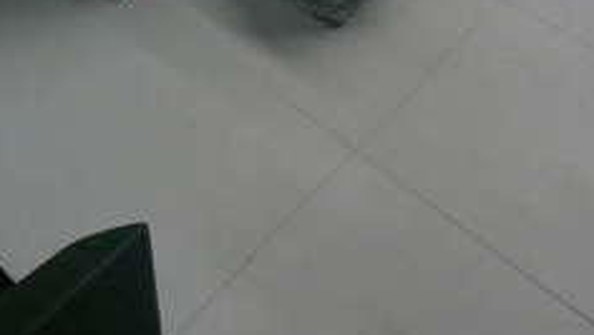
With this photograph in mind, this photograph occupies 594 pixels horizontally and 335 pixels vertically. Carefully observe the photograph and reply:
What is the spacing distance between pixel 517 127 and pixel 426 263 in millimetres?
62

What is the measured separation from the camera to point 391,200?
0.607 ft

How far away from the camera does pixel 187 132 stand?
0.690ft

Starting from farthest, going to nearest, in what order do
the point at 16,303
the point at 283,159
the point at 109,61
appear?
1. the point at 109,61
2. the point at 283,159
3. the point at 16,303

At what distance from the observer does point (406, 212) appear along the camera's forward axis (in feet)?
0.60

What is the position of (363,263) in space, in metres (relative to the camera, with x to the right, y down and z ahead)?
(0.022, 0.031, 0.176)

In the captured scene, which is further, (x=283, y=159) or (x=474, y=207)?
(x=283, y=159)

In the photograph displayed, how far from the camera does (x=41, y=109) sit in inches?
8.84

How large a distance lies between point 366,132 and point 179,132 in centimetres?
6.9

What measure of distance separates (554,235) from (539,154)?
31mm

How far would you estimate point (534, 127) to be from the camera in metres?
0.19

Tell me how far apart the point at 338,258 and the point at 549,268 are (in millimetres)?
68

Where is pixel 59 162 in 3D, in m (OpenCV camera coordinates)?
(-0.085, -0.001, 0.212)

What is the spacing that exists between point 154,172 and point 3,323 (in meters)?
0.14

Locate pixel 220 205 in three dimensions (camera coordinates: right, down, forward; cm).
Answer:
(-2.6, 1.3, 19.4)

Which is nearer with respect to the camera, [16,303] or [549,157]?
[16,303]

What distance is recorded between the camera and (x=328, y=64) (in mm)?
217

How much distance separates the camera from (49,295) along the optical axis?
74 mm

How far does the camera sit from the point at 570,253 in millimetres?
166

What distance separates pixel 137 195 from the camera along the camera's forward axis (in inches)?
7.89

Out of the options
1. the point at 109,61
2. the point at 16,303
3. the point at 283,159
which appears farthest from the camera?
the point at 109,61

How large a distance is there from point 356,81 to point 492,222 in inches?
2.94

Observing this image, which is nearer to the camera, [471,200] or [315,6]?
[471,200]
